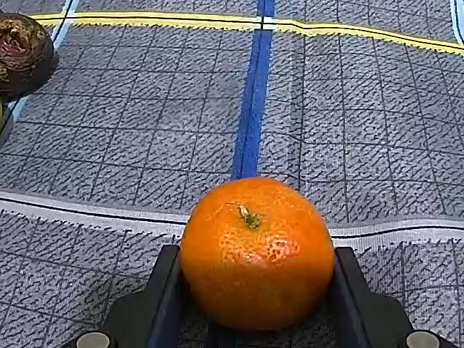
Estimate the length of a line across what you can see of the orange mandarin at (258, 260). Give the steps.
True size ≈ 4.0 cm
Endpoints: (227, 183), (285, 328)
Size in the image = sqrt((285 - 227)^2 + (328 - 183)^2) = 156 px
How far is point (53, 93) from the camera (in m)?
0.176
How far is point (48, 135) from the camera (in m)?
0.161
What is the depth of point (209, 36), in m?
0.199
